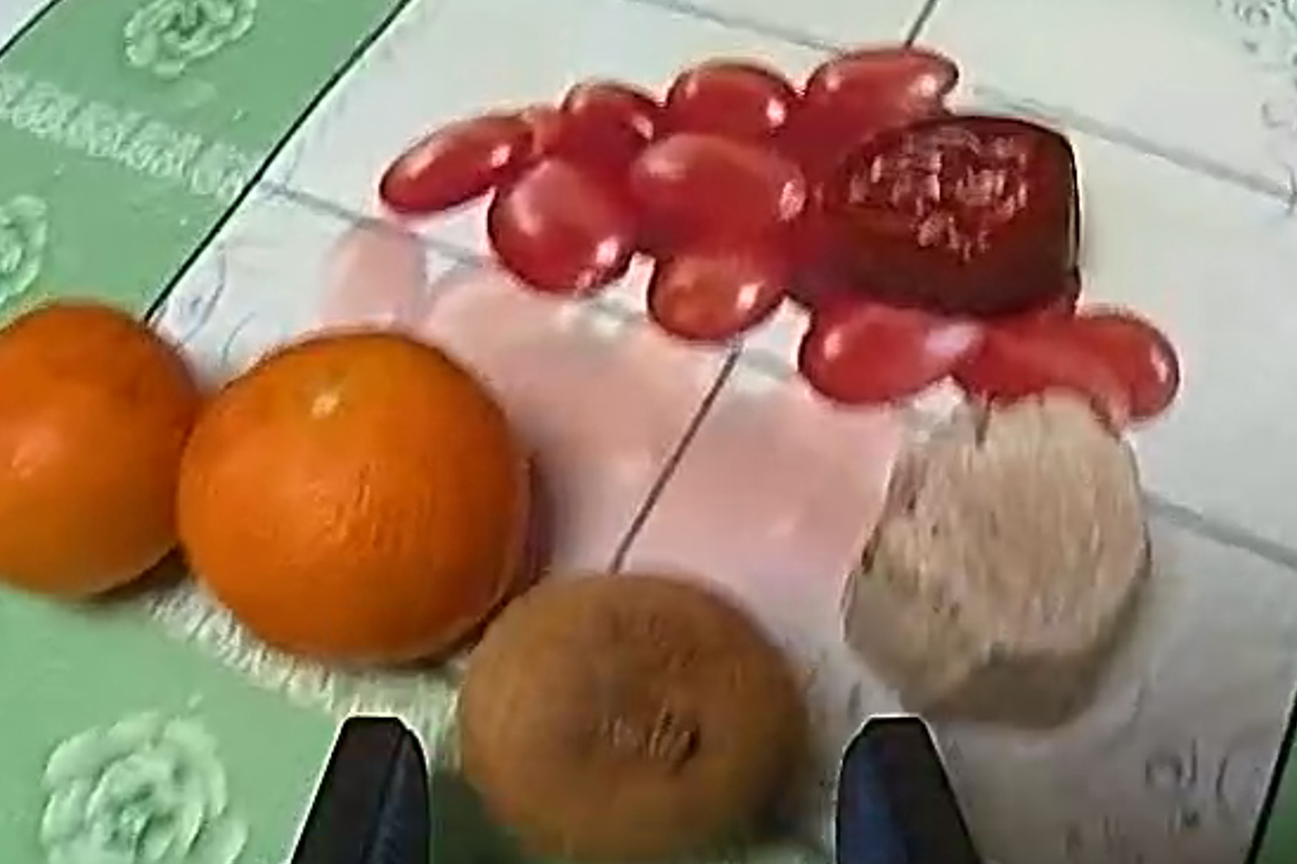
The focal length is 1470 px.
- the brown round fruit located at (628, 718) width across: 0.029 m
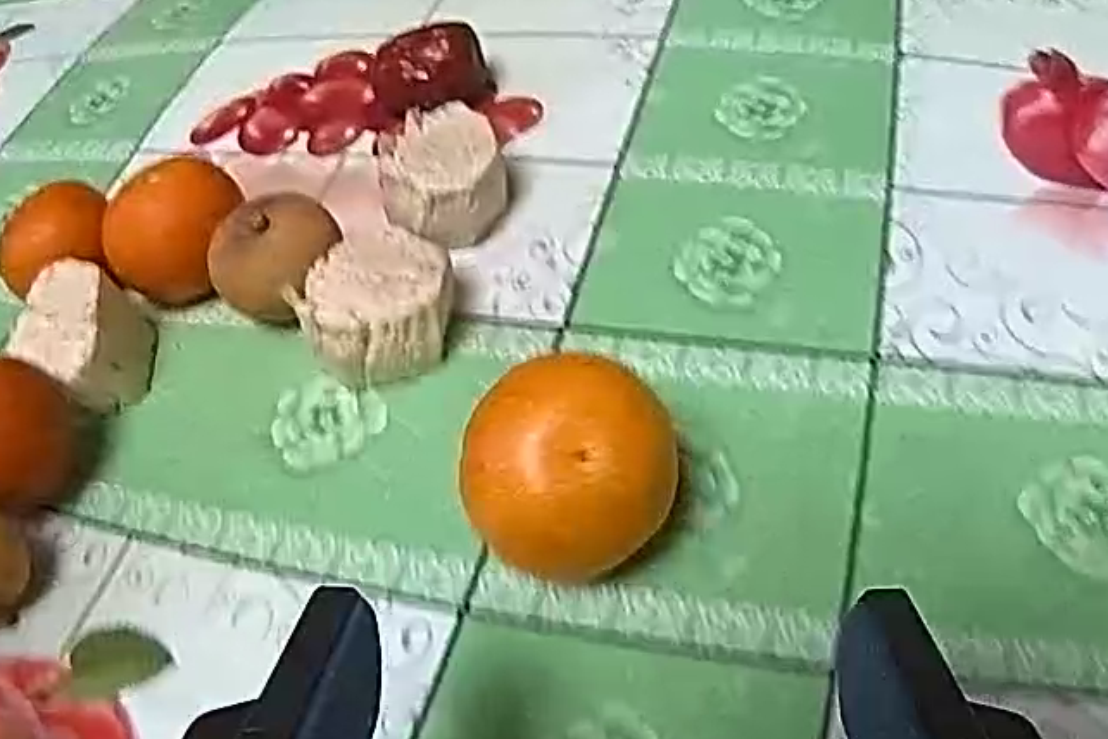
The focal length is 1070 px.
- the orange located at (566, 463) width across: 0.033 m
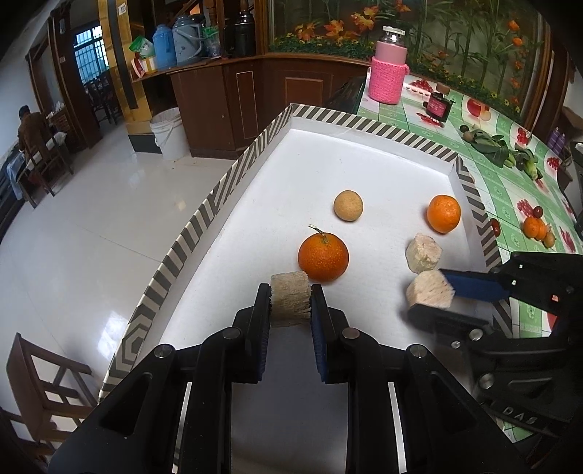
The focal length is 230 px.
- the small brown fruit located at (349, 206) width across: 0.023 m
